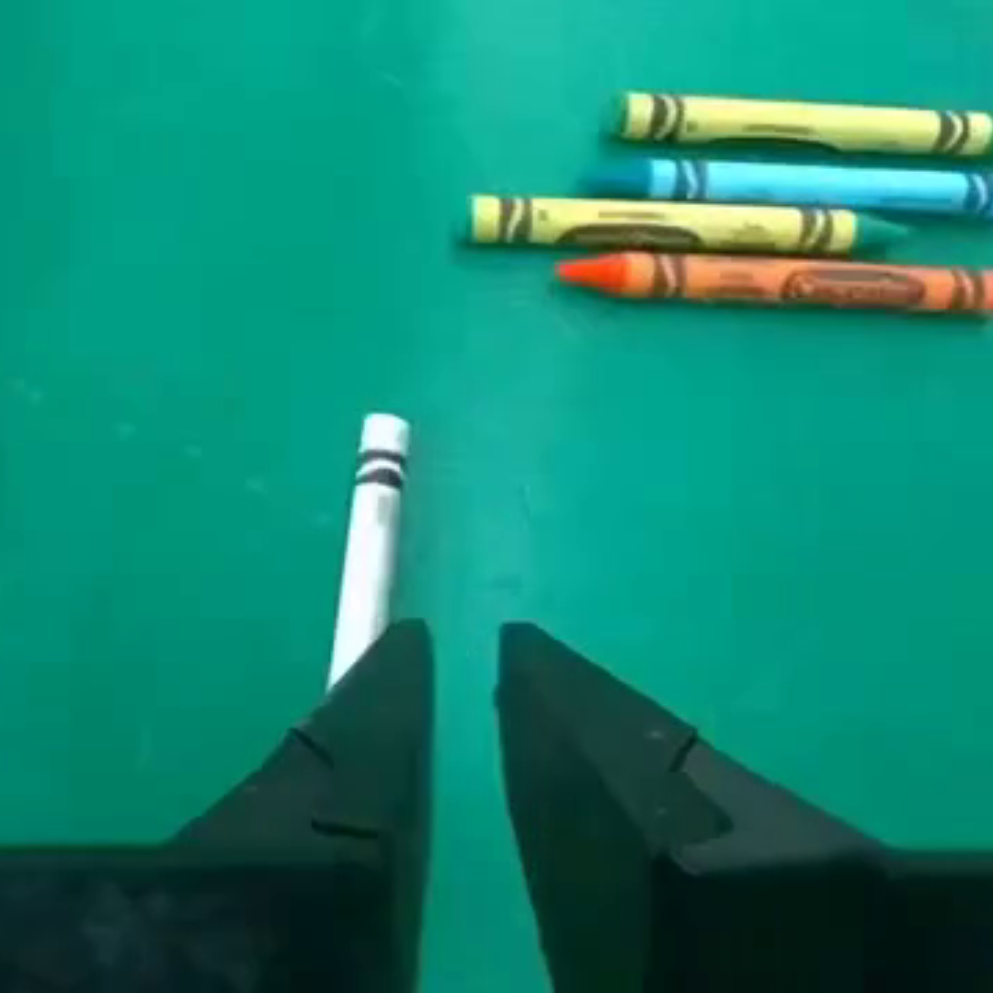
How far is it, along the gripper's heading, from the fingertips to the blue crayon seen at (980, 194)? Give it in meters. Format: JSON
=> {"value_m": 0.096}
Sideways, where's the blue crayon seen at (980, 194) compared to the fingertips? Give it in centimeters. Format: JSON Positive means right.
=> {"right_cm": 11.1}
